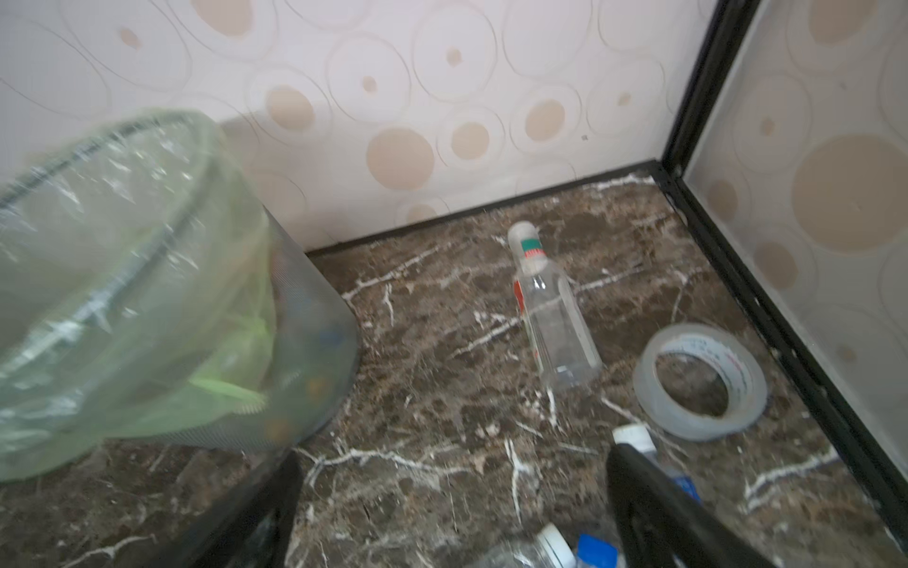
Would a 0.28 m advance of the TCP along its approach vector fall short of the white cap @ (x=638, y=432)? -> Nope.
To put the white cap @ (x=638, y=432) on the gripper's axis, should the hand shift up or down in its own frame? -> Down.
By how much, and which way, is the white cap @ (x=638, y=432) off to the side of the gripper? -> 0.169 m to the right.
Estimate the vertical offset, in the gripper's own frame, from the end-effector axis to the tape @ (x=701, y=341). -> 0.108 m down.
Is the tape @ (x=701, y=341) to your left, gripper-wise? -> Nope.
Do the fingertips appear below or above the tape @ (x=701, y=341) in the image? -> Below.
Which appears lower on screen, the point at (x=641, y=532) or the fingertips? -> The point at (x=641, y=532).
